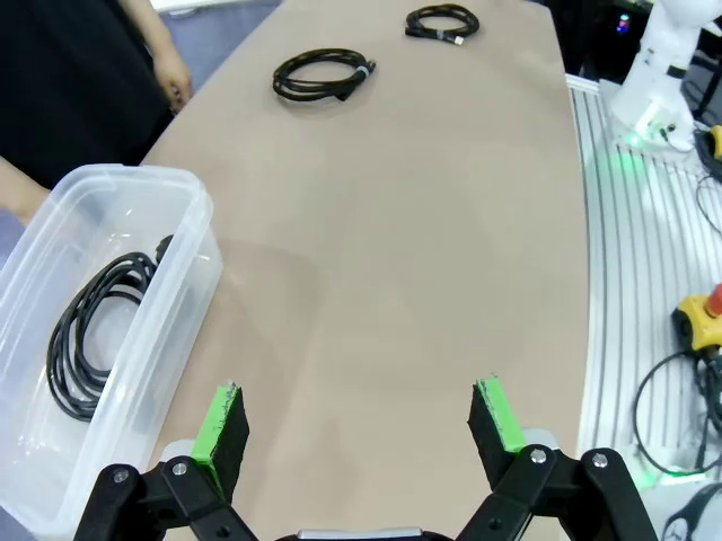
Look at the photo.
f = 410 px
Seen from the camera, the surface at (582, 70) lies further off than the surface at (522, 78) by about 1151 millimeters.
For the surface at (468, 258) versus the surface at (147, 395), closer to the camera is the surface at (147, 395).
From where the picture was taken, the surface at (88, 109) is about 531 millimeters away.
